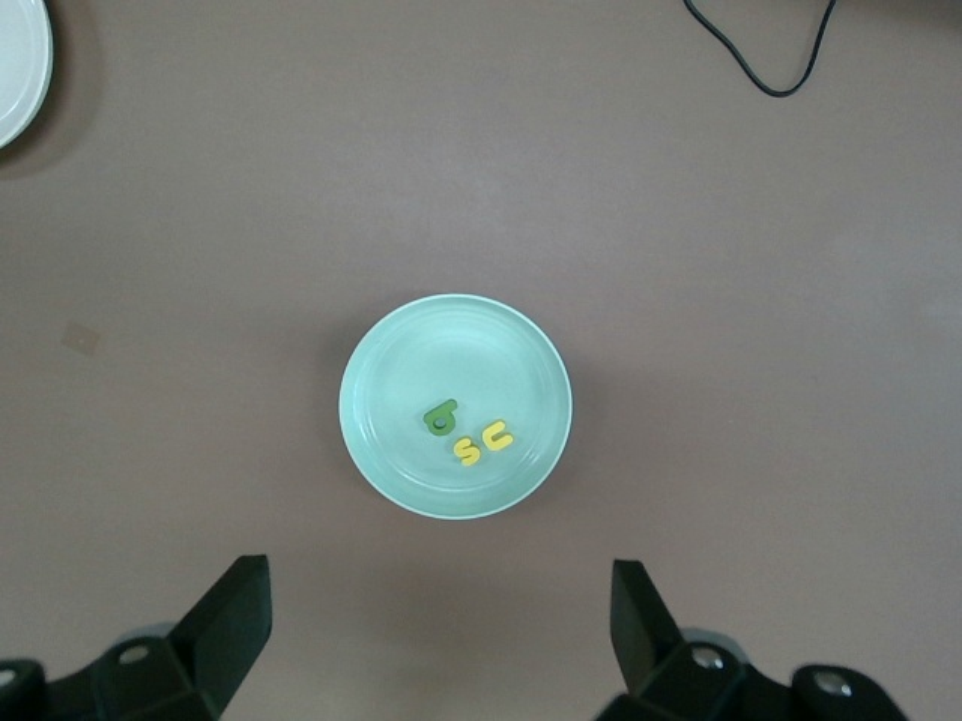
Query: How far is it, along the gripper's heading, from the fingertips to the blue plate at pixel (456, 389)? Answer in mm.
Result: Close to 355 millimeters.
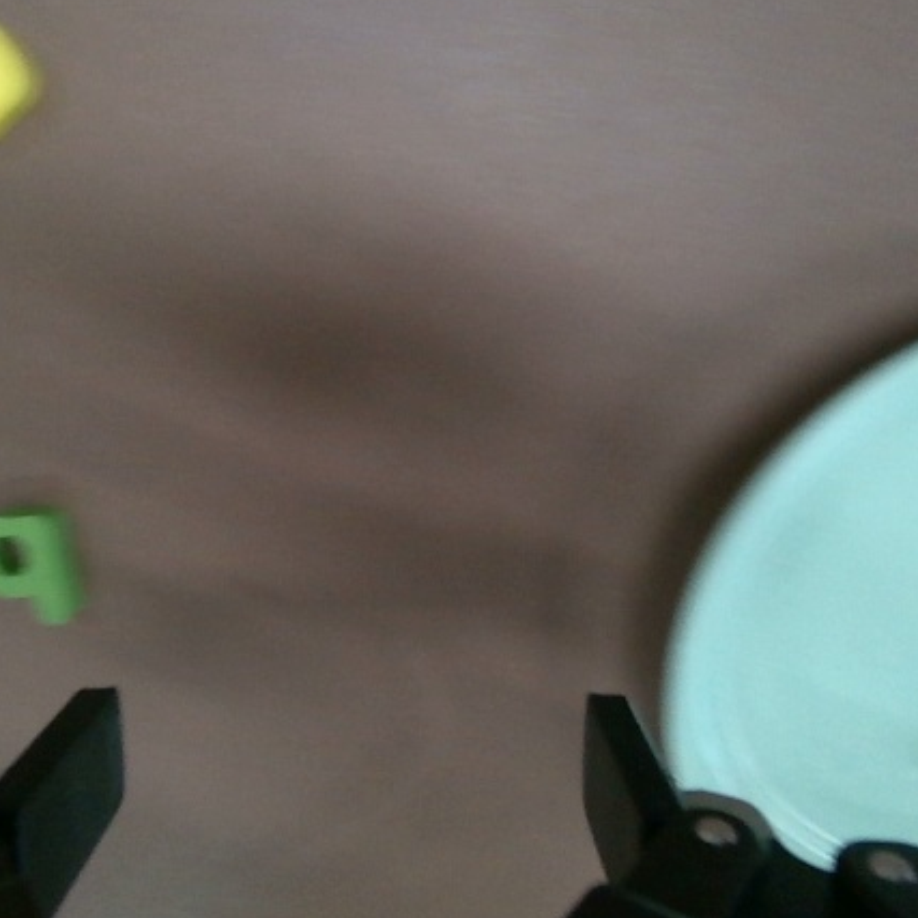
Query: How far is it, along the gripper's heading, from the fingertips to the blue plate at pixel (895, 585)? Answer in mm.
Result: Close to 54 millimeters.
